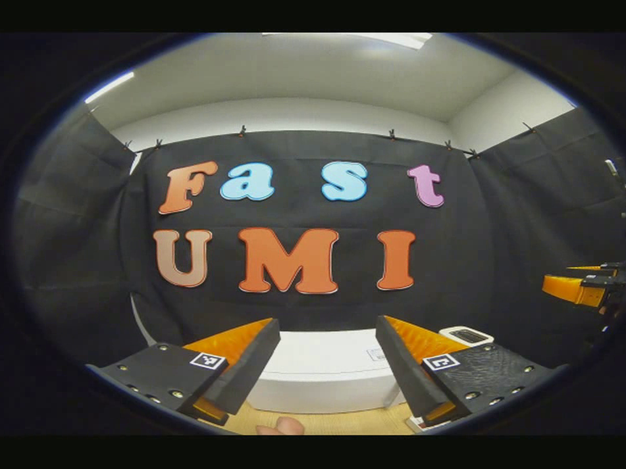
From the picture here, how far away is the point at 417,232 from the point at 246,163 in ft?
2.721

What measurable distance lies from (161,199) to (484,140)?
84.10 inches

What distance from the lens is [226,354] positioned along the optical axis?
3.39 inches

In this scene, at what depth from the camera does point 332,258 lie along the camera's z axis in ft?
2.626

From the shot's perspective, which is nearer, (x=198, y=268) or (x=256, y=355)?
(x=256, y=355)

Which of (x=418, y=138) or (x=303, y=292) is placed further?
(x=418, y=138)

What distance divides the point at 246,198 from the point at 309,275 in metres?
0.434

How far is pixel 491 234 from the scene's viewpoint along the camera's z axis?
876 millimetres

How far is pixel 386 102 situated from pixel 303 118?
75.9cm

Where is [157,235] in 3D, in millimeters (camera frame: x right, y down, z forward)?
(-720, 2, 783)

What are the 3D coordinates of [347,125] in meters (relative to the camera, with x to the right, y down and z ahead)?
(0.235, -0.860, 1.273)

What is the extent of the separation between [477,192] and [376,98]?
1.145 m

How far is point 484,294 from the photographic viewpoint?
81.2 centimetres

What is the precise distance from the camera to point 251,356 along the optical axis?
0.090 meters

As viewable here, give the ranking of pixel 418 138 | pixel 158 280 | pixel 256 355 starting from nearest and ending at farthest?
pixel 256 355 < pixel 158 280 < pixel 418 138

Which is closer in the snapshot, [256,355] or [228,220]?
[256,355]

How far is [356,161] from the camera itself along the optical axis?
867 millimetres

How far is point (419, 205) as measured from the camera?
2.814ft

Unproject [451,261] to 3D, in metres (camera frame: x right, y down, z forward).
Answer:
(0.652, 0.142, 0.834)

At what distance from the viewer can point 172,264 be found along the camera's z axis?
76.9 centimetres

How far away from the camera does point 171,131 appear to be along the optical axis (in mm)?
1090

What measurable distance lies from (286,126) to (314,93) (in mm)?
498

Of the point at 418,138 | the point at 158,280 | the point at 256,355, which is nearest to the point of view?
the point at 256,355
